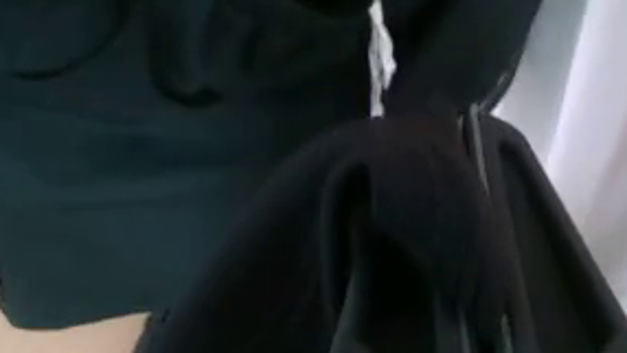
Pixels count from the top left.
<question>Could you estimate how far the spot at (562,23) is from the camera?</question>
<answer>652 millimeters</answer>
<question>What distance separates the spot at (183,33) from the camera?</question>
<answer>406 millimeters</answer>
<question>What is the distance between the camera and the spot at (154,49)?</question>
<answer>403 millimeters</answer>
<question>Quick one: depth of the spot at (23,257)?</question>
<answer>545 millimeters</answer>
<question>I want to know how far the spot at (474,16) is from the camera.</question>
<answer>555 millimeters</answer>
